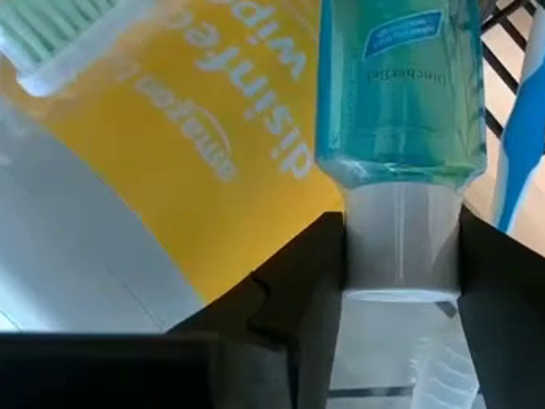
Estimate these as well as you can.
Operator: Would the lens need a shorter focus distance for the white cap seen at [402, 213] than for the pale toothbrush seen at [525, 133]?
Robot: Yes.
Operator: Measuring how far the white cap seen at [402, 213] is from the pale toothbrush seen at [525, 133], with the tape's end hooked on the pale toothbrush seen at [525, 133], which way does the tape run across the photo: right or left?
Robot: Left.
Operator: To focus on the pale toothbrush seen at [525, 133] instead of the white cap seen at [402, 213], should a photographer set the lens nearer or farther?
Robot: Farther.
Operator: Suppose the white cap seen at [402, 213] is dragged straight away from the pale toothbrush seen at [525, 133]. Which way does it move in the camera's view, right or left?
Robot: Left.
